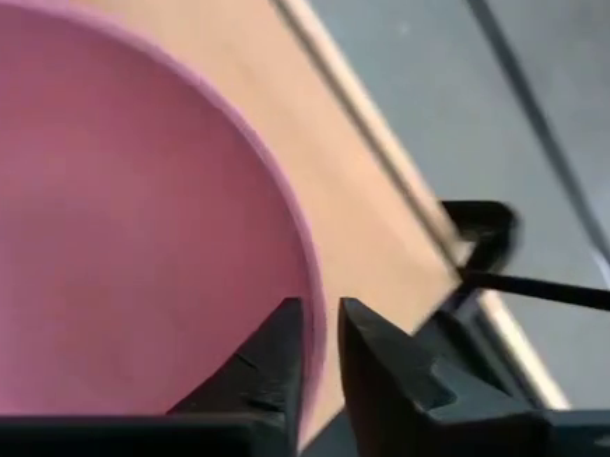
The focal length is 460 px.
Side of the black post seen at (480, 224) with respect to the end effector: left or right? right
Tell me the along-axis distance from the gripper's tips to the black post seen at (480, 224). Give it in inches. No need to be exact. around 7in
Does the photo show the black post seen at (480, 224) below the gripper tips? no
